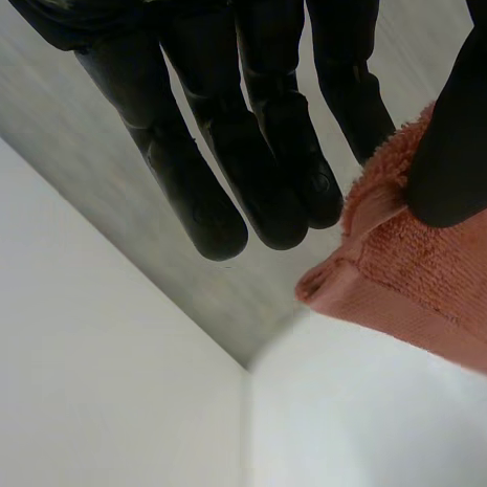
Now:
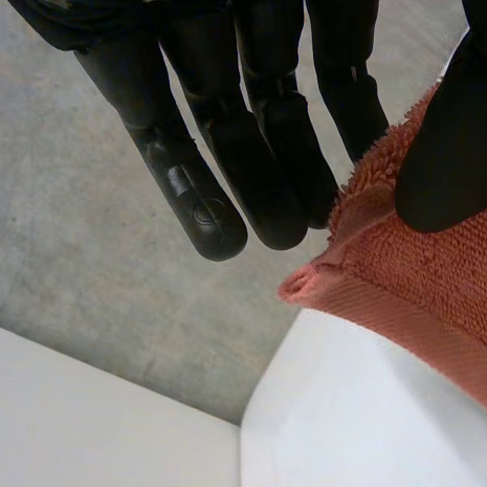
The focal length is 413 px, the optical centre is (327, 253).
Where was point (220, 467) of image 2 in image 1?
[235, 389]
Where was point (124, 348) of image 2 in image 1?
[186, 287]
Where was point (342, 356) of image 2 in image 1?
[350, 337]
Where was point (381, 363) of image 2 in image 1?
[377, 345]
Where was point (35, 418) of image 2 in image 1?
[136, 314]
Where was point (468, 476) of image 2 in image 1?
[414, 399]
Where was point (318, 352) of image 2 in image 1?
[330, 332]
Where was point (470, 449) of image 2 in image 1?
[418, 389]
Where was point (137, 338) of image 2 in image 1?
[198, 284]
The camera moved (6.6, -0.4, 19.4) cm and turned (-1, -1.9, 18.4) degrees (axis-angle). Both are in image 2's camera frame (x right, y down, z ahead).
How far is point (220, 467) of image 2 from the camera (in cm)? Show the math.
Match in image 1: (235, 389)
Lens distortion: small
Without the rotation = (235, 389) rotated by (1, 1.9, -18.4) degrees = (295, 400)
Parallax in x = 295 - 220 = 75 px
Pixels from centre = 295 - 327 = -32 px
Depth = (focal length * move right - pixels from centre * move ahead) / parallax = (413 * 6.6 - (-32) * 19.4) / 75 = (2725.8 - (-620.8)) / 75 = 3346.6 / 75 = 44.6 cm
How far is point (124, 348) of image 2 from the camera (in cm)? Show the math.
Match in image 1: (186, 287)
Lens distortion: small
Without the rotation = (186, 287) rotated by (1, 1.9, -18.4) degrees = (218, 320)
Parallax in x = 218 - 124 = 94 px
Pixels from centre = 218 - 327 = -109 px
Depth = (focal length * move right - pixels from centre * move ahead) / parallax = (413 * 6.6 - (-109) * 19.4) / 94 = (2725.8 - (-2114.6)) / 94 = 4840.4 / 94 = 51.5 cm
